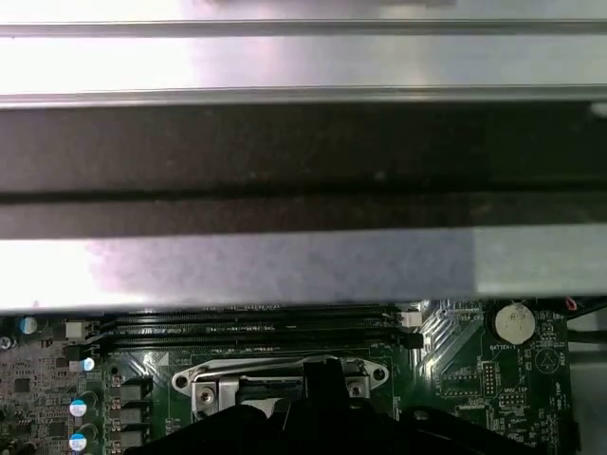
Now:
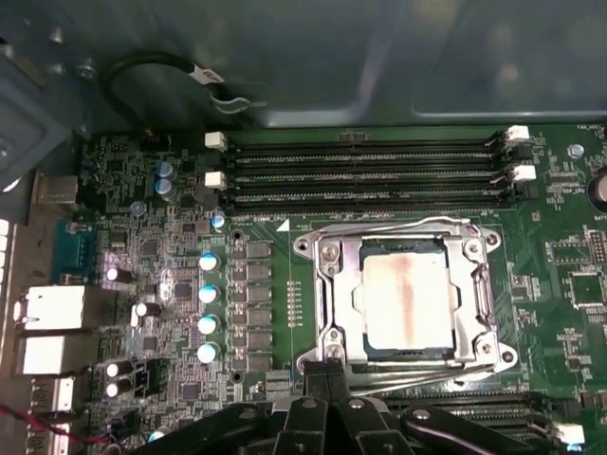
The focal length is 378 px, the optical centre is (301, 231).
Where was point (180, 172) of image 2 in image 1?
hidden
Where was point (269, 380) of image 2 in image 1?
out of view
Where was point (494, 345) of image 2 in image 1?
out of view
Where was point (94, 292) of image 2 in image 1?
out of view
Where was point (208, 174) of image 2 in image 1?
[68, 324]
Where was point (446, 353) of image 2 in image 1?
out of view
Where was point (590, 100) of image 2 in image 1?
hidden
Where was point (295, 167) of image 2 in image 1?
hidden
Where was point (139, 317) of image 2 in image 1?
out of view
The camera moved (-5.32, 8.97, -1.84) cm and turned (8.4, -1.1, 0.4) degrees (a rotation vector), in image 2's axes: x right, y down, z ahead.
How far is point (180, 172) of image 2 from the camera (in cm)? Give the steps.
Same point in image 1: hidden, so can't triangulate
Estimated depth: about 19.1 cm
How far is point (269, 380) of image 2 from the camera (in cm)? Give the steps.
Same point in image 1: out of view, so can't triangulate
Estimated depth: about 17.1 cm
